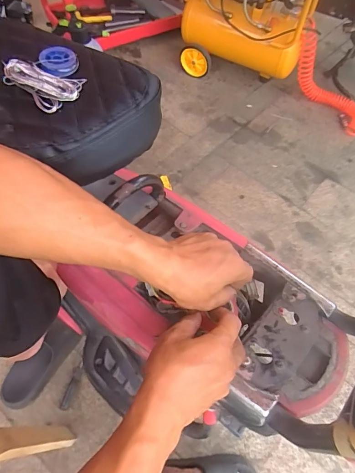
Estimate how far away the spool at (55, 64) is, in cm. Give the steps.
Edges: (36, 64), (79, 64)
True size: about 4.7 cm
Apparent size = 79 - 36 = 43 px
Focal length: about 350 px
Depth = focal length * true size / apparent size = 350 * 4.7 / 43 = 38.3 cm
